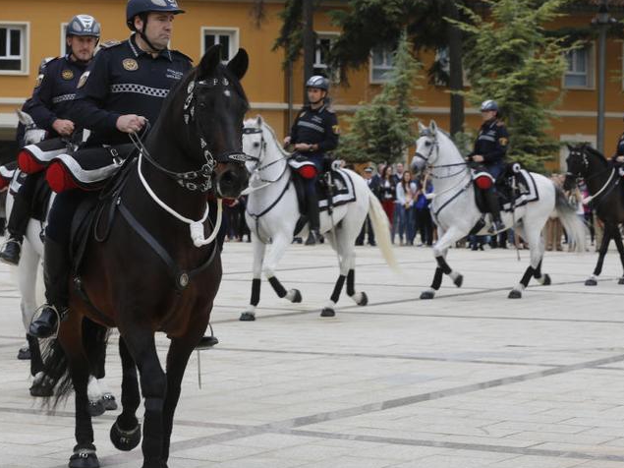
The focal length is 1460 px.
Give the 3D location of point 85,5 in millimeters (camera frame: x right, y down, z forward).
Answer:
(-8504, -8560, 54605)

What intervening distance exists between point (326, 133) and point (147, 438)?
10613mm

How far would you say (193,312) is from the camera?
7.54 meters

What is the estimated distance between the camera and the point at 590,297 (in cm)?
2039

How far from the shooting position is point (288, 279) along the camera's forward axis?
22.9 meters

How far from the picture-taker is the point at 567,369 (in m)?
12.1

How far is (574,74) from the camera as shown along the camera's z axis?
59459mm

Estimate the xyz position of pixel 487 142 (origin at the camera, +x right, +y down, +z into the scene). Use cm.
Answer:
(257, -134, 2138)

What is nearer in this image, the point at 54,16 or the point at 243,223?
the point at 243,223

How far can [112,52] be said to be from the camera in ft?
26.7

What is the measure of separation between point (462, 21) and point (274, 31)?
8755 mm

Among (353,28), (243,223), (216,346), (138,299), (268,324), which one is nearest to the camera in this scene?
(138,299)

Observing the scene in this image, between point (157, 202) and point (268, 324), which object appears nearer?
point (157, 202)

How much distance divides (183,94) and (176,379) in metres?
1.49

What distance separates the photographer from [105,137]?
8.32 metres

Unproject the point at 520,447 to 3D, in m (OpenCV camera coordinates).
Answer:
(1.19, 1.23, 8.41)

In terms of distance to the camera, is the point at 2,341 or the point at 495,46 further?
the point at 495,46

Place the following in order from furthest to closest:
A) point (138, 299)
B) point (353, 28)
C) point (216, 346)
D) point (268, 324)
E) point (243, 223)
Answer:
1. point (353, 28)
2. point (243, 223)
3. point (268, 324)
4. point (216, 346)
5. point (138, 299)

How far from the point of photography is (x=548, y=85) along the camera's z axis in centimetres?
4574

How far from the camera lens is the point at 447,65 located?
52.9 metres

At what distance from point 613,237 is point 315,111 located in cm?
899

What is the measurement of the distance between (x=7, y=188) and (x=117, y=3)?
43.7 meters

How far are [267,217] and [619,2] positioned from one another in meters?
40.6
